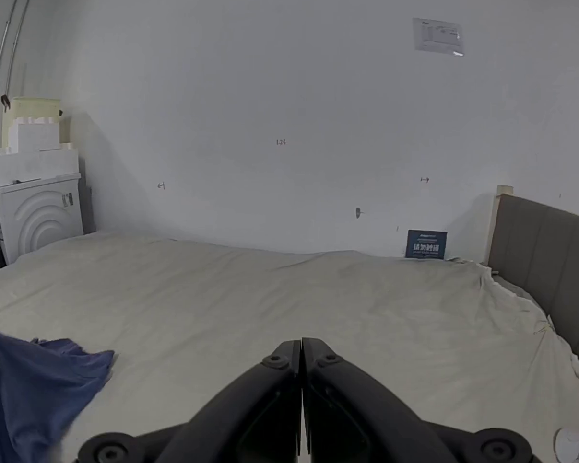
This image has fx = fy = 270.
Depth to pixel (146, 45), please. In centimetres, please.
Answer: Maybe 114.1 centimetres.
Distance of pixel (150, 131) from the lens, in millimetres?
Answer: 1258 millimetres, roughly.
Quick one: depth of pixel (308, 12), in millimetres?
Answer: About 942 millimetres.
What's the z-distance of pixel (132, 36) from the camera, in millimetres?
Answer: That's 1144 millimetres.
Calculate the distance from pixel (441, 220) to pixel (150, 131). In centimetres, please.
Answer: Around 148.0 centimetres.
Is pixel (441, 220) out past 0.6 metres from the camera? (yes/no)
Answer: Yes
